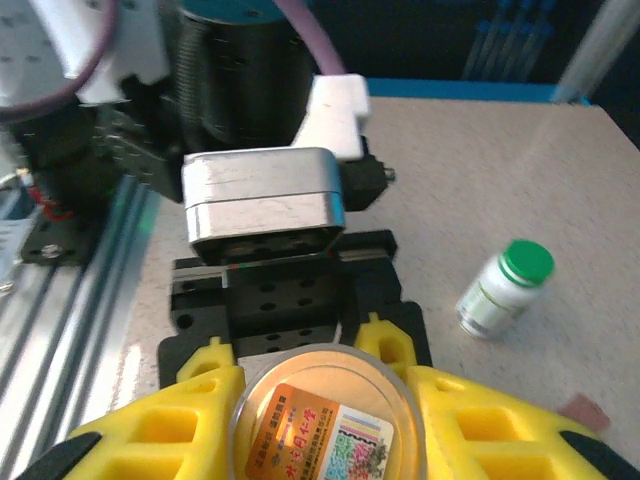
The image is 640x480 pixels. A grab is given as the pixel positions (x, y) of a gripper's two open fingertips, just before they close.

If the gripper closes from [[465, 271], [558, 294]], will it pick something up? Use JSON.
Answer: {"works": true}

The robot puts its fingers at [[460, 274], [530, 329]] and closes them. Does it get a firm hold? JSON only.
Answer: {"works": false, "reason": "slips"}

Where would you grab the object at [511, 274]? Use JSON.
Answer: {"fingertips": [[477, 256], [547, 306]]}

